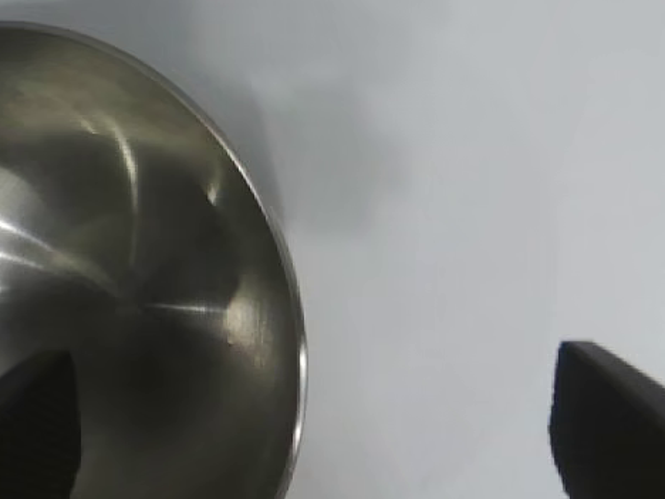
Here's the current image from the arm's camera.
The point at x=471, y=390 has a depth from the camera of 11.8 in.
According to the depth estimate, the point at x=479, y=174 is 11.8 in from the camera.
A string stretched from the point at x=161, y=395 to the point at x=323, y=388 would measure 2.6 in.
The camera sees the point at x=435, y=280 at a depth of 11.9 in.
